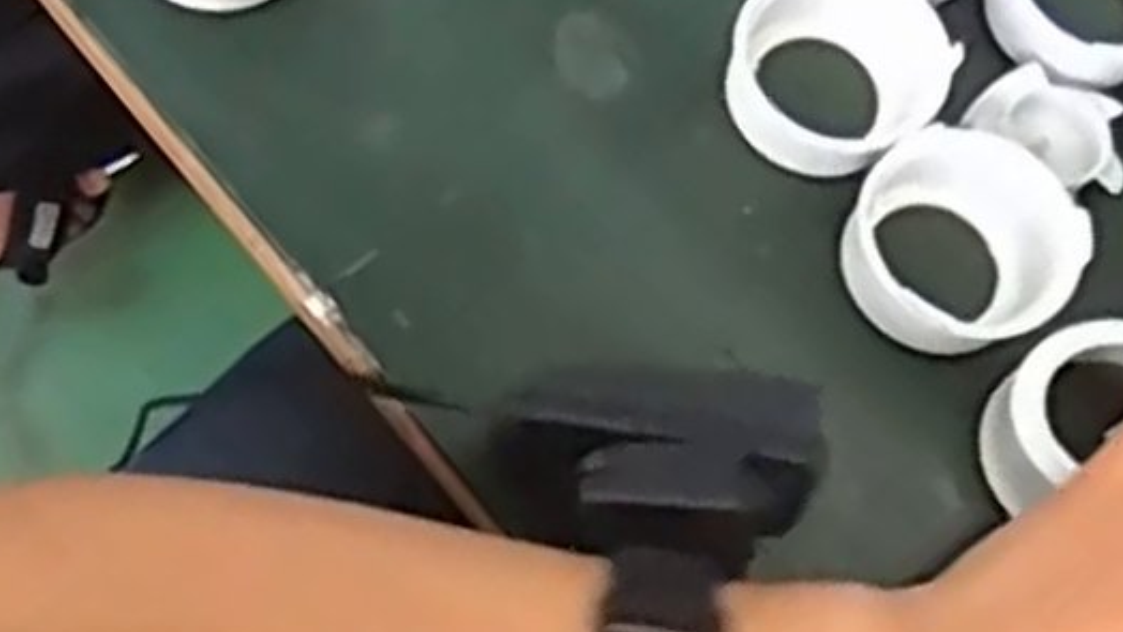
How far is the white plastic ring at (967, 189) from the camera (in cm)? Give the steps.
Opposite edges: (839, 239), (1094, 239)
Physical span ~ 6.4 cm
Span in pixels = 1094 - 839 = 255 px
Focal length ~ 1520 px
Depth = focal length * physical span / span in pixels = 1520 * 6.4 / 255 = 38.1 cm
